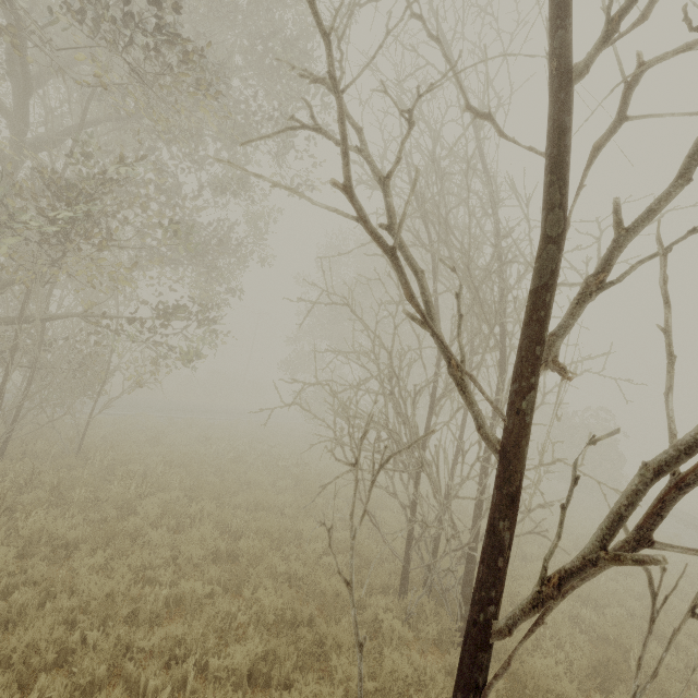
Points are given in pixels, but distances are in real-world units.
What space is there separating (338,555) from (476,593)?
21.2 ft

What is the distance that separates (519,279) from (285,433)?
19.6m

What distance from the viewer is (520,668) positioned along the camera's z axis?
446cm

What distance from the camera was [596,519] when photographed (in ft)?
53.1

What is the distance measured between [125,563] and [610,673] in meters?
7.26

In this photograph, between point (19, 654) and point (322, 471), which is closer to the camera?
point (19, 654)

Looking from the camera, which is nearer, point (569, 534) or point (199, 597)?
point (199, 597)

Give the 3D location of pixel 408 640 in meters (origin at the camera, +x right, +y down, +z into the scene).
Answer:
(0.89, 4.37, 5.22)

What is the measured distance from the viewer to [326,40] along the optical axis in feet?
6.93

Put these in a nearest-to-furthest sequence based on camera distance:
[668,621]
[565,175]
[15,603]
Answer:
[565,175]
[15,603]
[668,621]

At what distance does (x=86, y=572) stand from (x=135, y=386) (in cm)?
651

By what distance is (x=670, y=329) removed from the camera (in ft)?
4.78

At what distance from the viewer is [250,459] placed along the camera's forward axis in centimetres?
1320

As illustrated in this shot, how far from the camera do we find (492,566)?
68.1 inches

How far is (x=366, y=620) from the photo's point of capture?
5434 mm

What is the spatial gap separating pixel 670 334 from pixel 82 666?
5.64m

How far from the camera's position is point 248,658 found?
4.01 meters

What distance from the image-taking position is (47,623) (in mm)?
3850

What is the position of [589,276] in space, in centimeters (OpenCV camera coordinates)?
(125, -38, 182)

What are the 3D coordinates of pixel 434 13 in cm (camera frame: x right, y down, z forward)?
(196, -768, 799)

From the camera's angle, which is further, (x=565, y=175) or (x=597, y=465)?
(x=597, y=465)

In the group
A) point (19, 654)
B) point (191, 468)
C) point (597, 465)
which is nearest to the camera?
point (19, 654)

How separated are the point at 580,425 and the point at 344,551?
19.0 m
